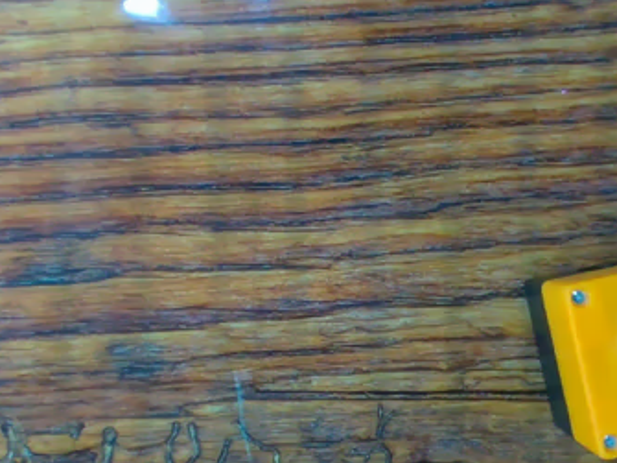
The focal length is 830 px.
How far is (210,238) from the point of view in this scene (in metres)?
0.420

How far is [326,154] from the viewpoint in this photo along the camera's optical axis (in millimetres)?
422

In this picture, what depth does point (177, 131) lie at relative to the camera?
0.420 m

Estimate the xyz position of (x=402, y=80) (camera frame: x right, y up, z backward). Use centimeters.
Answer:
(4.8, 7.7, -42.4)

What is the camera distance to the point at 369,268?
0.422 m

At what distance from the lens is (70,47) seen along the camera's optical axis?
0.420 m

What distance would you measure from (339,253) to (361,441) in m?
0.096

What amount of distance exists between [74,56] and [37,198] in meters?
0.074

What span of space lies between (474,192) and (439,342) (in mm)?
78

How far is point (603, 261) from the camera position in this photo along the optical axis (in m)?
0.425

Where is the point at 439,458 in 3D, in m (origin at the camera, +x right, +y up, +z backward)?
(0.067, -0.115, -0.424)

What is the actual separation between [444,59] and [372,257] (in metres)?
0.107

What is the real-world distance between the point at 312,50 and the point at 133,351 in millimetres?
177

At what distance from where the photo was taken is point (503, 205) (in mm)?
424

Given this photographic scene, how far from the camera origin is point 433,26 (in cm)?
42.5

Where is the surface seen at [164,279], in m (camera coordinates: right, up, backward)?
(-0.073, -0.024, -0.419)

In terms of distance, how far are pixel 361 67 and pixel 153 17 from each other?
4.25 inches

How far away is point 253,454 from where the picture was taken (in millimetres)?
419
